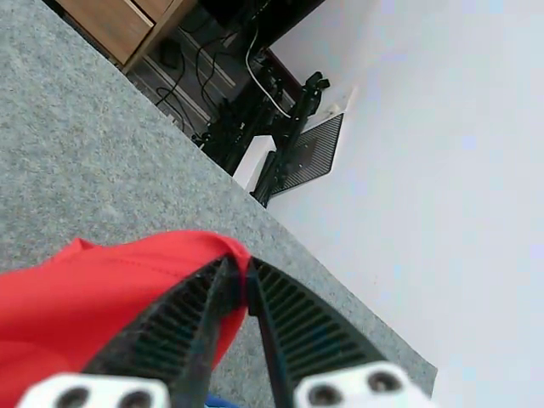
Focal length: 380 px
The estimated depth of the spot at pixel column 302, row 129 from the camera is 110.1 centimeters.
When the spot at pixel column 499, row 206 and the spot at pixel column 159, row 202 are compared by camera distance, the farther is the spot at pixel column 499, row 206.
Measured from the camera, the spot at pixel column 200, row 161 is 37.5 centimeters away.
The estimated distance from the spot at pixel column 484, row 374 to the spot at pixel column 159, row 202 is 41.8 centimeters.
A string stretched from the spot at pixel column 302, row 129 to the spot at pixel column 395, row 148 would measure 36.8 centimeters.
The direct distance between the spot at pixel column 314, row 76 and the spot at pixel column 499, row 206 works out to 73.9 centimeters.
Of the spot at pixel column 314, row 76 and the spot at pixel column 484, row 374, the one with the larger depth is the spot at pixel column 314, row 76.
